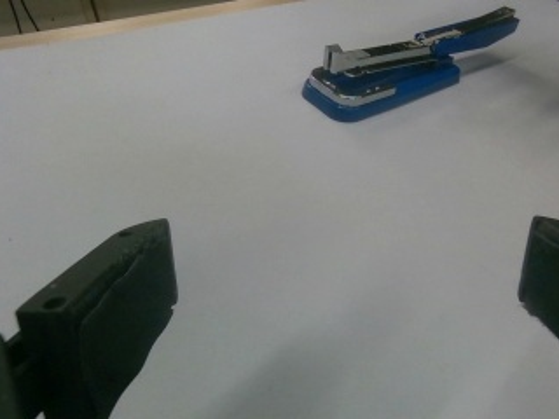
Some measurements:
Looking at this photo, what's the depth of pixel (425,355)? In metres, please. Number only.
0.144
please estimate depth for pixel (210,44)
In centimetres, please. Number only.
35.0
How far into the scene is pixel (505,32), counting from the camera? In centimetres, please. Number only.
32.5
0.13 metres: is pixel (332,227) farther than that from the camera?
yes
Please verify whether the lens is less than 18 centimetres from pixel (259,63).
no
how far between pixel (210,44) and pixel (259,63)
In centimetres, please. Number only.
5.8
